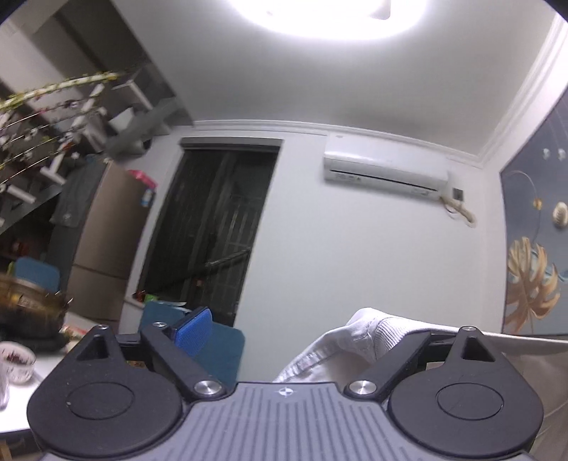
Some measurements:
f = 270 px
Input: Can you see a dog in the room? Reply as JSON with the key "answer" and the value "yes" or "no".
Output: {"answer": "no"}
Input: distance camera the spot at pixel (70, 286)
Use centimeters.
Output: About 128 centimetres
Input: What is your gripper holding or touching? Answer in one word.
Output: Cloth
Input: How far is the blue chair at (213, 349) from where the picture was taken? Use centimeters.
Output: About 155 centimetres
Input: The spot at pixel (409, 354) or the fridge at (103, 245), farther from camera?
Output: The fridge at (103, 245)
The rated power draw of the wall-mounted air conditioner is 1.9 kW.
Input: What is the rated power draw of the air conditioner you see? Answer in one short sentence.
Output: The air conditioner's rated power draw is 1.9 kW.
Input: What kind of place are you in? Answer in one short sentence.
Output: I am indoors, in a room of a home with white walls.
